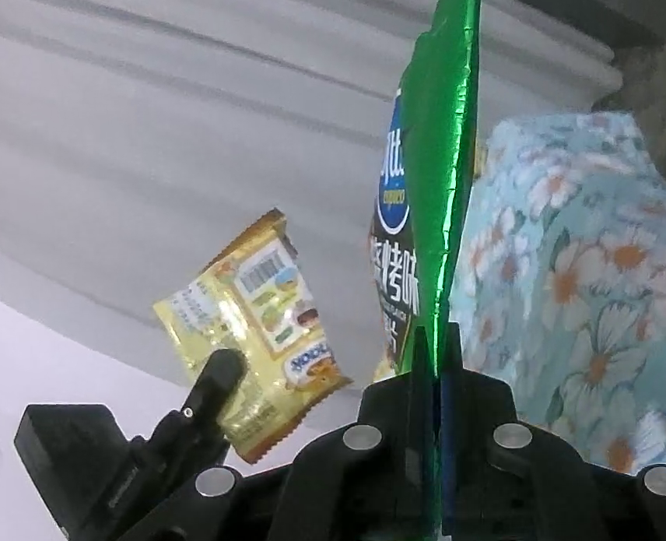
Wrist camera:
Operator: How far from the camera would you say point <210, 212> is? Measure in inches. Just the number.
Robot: 51.4
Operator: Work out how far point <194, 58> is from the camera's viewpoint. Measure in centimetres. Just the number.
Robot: 117.9
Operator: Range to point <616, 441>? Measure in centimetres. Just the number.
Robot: 18.0
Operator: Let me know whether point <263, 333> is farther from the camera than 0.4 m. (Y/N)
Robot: N
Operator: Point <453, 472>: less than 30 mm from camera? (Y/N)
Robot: N
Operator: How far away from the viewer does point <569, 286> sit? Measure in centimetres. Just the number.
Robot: 26.5
